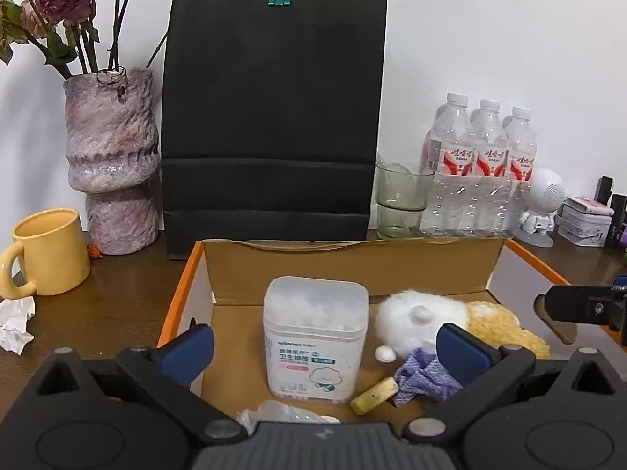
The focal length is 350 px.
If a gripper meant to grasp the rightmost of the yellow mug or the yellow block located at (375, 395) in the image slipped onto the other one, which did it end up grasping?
The yellow mug.
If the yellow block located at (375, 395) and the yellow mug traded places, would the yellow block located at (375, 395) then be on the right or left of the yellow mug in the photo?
Left.
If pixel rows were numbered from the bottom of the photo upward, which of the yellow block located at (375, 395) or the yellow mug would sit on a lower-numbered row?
The yellow block.
